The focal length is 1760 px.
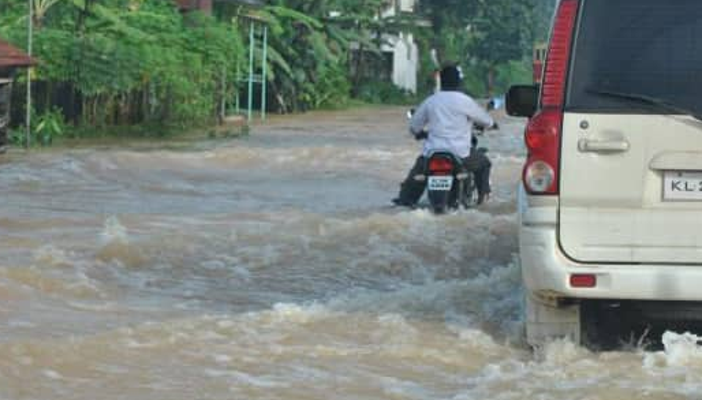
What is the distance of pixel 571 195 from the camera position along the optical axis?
7676mm

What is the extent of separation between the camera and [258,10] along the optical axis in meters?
37.6

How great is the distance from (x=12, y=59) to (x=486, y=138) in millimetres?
11560

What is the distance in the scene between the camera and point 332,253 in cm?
1307

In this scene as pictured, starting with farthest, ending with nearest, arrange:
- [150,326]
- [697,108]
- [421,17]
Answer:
1. [421,17]
2. [150,326]
3. [697,108]

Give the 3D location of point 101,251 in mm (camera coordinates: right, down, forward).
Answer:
(-1772, 369, 12604)

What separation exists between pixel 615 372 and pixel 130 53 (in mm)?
20452

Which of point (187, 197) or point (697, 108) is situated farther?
point (187, 197)

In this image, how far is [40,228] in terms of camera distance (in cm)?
1475

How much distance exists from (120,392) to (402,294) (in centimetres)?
302

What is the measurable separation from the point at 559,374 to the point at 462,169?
687 centimetres

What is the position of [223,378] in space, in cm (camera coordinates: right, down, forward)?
(-55, 77, 765)

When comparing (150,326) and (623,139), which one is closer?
(623,139)

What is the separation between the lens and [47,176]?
20727 millimetres

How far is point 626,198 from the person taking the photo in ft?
25.1

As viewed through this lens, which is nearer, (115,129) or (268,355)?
(268,355)

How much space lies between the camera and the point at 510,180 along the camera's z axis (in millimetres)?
21906

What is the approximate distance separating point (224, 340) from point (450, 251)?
4611mm

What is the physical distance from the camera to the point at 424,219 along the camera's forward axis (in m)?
14.2

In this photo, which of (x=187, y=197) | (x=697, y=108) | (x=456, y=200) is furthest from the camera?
(x=187, y=197)

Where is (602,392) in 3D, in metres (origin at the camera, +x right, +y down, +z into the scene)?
(1.05, 0.80, 7.32)

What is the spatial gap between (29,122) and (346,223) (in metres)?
12.1

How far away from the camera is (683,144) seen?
25.0ft
